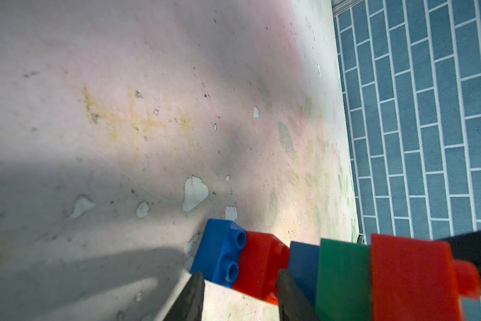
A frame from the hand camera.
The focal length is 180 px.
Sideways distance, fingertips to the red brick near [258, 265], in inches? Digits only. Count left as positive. -0.4
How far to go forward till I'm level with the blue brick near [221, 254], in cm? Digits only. 0.6
